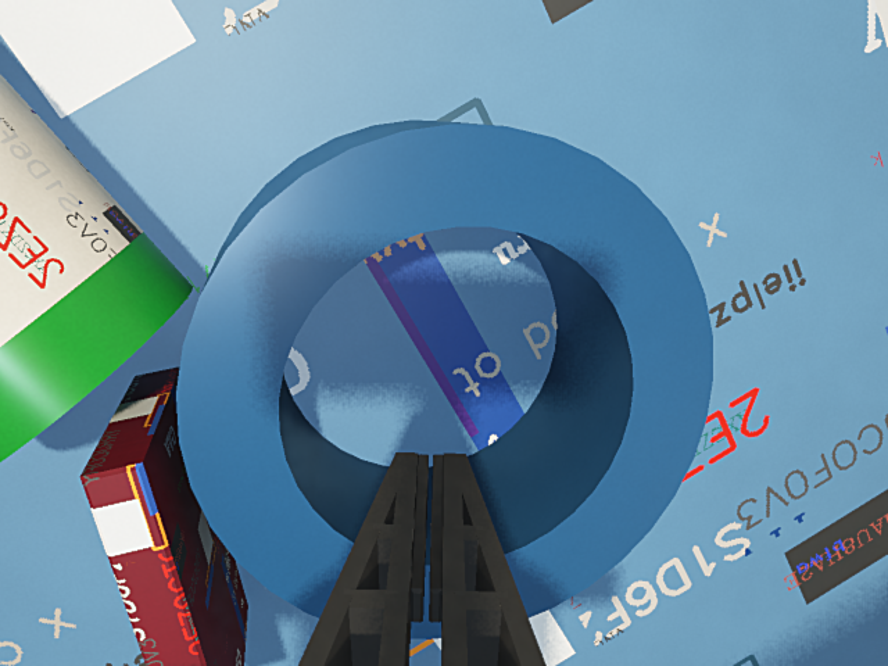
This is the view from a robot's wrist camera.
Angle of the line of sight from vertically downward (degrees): 21
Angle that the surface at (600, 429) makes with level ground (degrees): 90
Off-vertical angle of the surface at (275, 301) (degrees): 90
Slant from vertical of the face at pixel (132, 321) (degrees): 39
